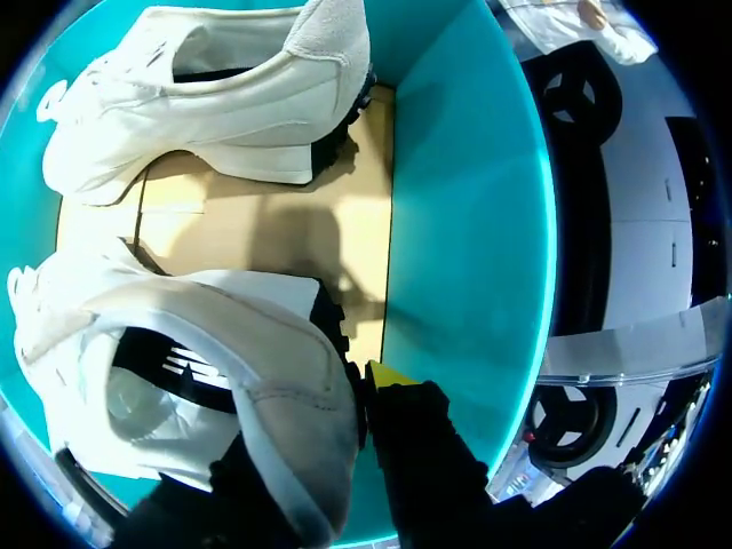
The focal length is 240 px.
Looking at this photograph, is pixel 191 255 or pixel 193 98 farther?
pixel 191 255

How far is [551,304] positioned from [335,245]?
0.146 m

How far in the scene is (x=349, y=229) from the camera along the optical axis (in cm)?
18.1

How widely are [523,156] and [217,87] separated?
0.410ft

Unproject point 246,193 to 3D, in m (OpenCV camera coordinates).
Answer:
(-0.082, -0.059, 0.158)

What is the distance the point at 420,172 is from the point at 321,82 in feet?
0.295

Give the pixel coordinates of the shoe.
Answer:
(262, 343)

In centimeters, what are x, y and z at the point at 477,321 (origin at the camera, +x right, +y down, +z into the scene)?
(5.2, 2.1, 9.4)

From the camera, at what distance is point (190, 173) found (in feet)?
0.470

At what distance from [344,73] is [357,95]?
0.88 inches

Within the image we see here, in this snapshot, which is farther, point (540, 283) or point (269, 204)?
point (269, 204)

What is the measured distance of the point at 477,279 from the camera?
3.80 inches

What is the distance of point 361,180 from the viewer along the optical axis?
0.596ft

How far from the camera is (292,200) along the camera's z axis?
0.552ft

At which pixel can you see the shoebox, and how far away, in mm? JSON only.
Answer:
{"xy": [458, 229], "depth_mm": 111}

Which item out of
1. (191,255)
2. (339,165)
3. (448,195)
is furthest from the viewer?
(339,165)

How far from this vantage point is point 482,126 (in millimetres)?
89

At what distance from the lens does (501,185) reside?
82mm

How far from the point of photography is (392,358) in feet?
0.561
